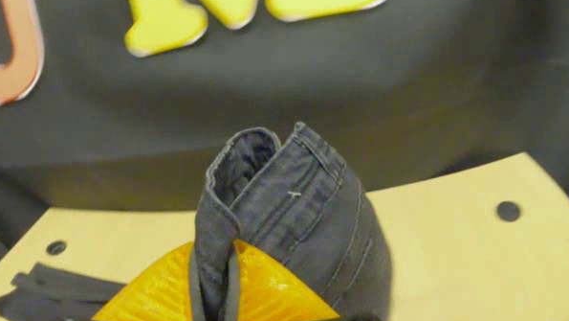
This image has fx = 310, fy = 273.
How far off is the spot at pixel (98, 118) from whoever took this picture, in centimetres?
39.9

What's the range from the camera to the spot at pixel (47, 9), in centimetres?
28.7

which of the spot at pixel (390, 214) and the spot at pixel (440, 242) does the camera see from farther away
spot at pixel (390, 214)

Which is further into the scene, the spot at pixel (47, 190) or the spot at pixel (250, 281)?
spot at pixel (47, 190)

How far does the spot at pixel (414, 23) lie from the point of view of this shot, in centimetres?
33.0

